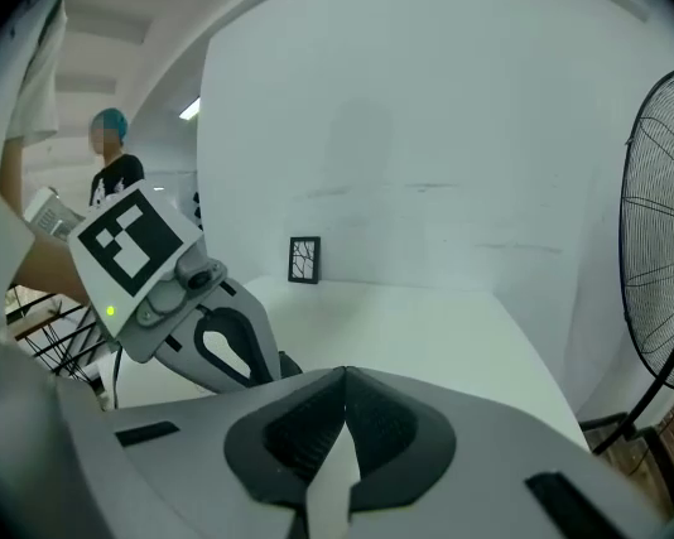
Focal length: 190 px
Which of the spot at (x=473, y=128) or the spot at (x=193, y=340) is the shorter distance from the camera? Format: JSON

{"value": "spot at (x=193, y=340)"}

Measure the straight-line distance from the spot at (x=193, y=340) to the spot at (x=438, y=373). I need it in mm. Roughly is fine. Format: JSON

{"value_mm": 288}

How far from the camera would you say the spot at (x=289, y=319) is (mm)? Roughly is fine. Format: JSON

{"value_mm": 406}

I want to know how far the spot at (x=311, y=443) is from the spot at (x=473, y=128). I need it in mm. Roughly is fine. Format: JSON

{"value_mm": 626}

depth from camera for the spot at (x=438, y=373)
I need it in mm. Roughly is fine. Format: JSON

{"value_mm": 226}

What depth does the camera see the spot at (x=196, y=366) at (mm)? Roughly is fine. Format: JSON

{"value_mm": 117}

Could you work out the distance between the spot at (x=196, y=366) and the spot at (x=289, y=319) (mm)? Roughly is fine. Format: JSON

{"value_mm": 291}

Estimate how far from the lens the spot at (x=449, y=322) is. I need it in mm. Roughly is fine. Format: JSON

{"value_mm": 337}

